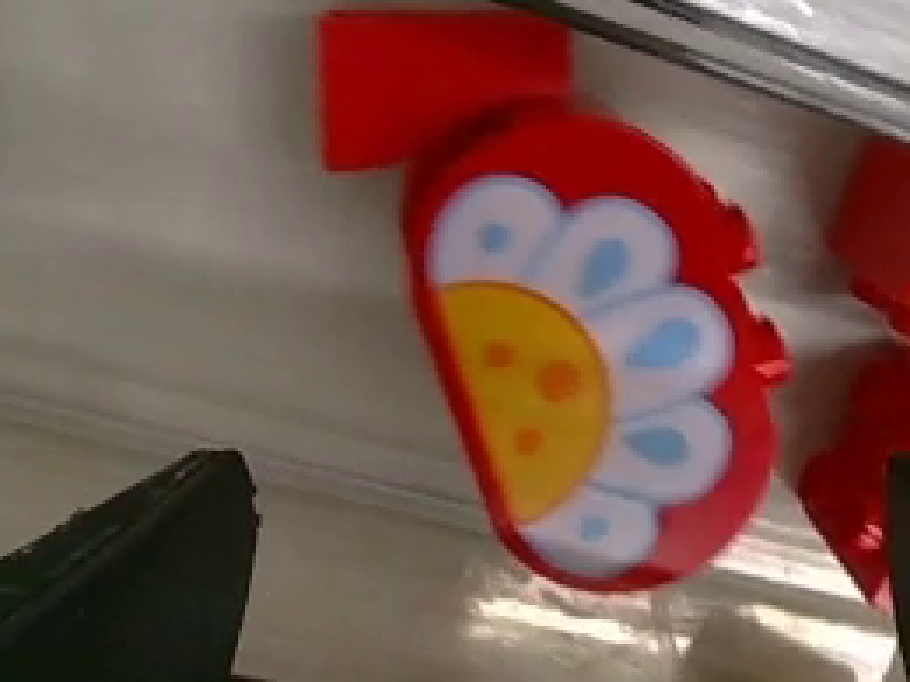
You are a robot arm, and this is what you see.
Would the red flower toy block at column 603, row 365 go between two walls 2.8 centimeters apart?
no
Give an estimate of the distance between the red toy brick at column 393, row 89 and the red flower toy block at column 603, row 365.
4.7 centimeters
